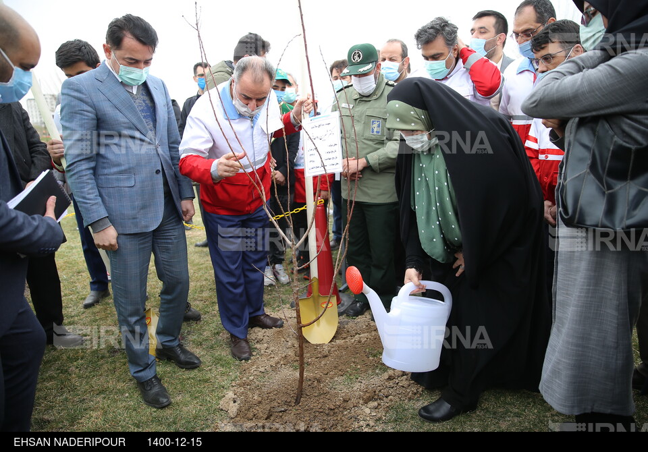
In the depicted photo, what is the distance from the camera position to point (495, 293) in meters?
2.41

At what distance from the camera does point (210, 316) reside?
397 cm

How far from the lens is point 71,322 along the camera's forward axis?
3916 mm

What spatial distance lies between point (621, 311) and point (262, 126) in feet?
8.24

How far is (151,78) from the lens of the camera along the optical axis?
9.30 ft

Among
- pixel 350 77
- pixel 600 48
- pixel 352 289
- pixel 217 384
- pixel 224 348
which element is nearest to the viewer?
pixel 600 48

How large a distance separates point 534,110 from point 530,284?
1049mm

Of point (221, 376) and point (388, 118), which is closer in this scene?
point (388, 118)

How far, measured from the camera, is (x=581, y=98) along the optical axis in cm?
159

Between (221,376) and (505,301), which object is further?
(221,376)

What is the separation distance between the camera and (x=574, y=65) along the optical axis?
1.74 m

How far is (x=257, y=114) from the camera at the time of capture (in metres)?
3.13

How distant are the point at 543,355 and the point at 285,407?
5.10ft

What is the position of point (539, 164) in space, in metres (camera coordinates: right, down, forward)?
(1.55, -0.44, 2.99)

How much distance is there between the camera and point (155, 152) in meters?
2.71

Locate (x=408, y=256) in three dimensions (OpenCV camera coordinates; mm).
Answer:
(536, 194, 2629)

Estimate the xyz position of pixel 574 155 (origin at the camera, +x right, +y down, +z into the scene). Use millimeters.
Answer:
(1026, -289, 1704)

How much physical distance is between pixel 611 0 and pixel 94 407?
135 inches

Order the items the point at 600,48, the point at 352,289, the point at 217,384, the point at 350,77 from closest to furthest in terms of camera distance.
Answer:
1. the point at 600,48
2. the point at 352,289
3. the point at 217,384
4. the point at 350,77

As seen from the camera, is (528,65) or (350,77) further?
(350,77)

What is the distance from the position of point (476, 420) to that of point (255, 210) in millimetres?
2103

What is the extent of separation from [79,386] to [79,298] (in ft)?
6.02

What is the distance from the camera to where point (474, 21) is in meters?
4.12
